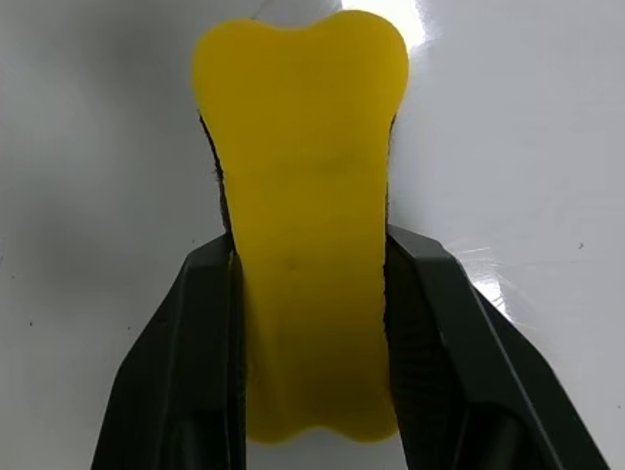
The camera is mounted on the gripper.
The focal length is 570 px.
line length the spot at (94, 334) to the yellow eraser at (301, 186) = 57 mm
